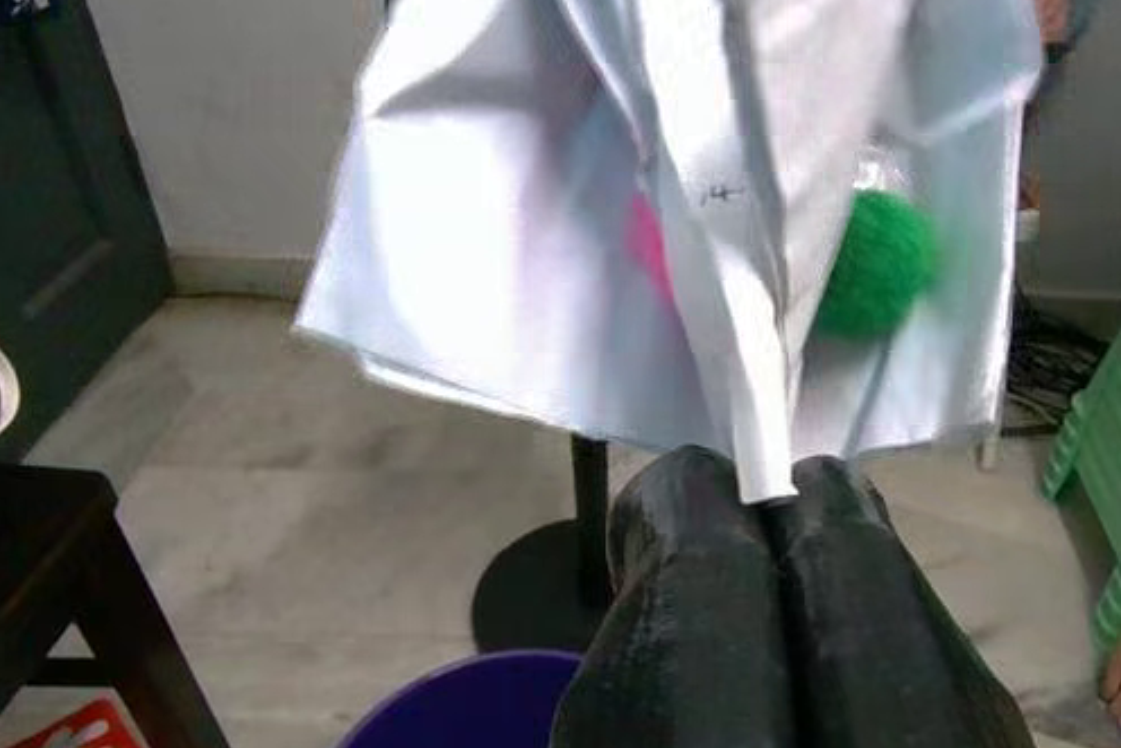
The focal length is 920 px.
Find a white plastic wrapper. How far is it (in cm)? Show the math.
Pixel: (534, 25)
Endpoints: (347, 149), (1012, 225)
Size in pixels = √((1012 - 347)² + (225 - 149)²) = 669 px
True size ≈ 8.9 cm
Distance from the camera = focal length × true size / size in pixels = 920 × 8.9 / 669 = 12.2 cm
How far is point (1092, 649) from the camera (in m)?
1.074
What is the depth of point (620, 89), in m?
0.103
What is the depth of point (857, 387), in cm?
12.5
